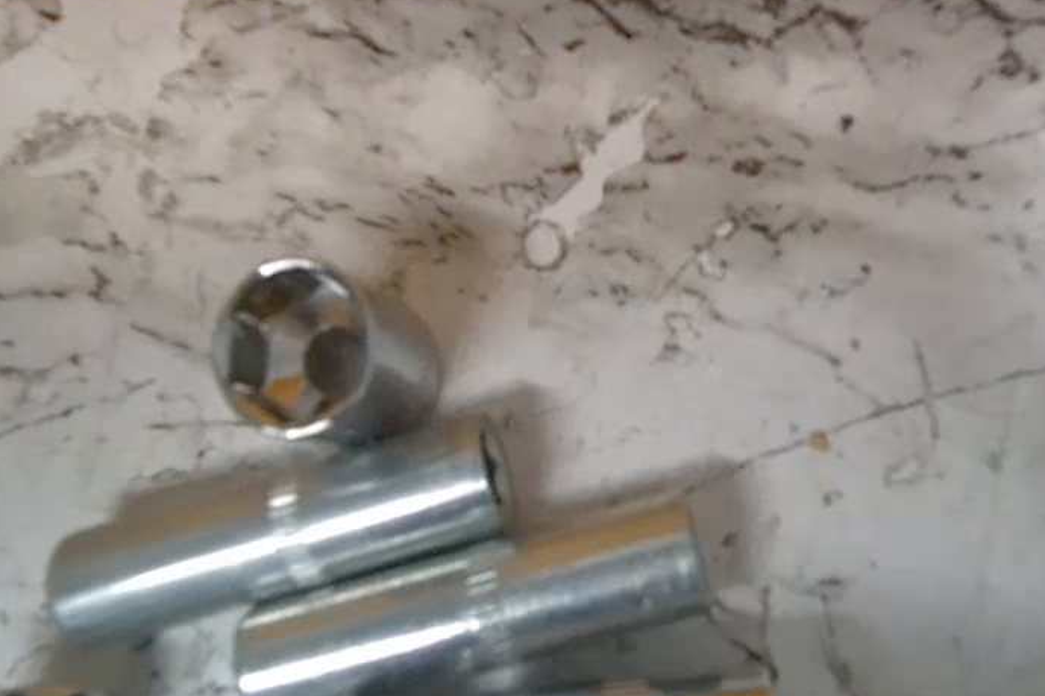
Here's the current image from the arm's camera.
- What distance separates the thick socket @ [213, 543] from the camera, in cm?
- 10.8 cm
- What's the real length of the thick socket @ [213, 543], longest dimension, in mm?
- 52 mm
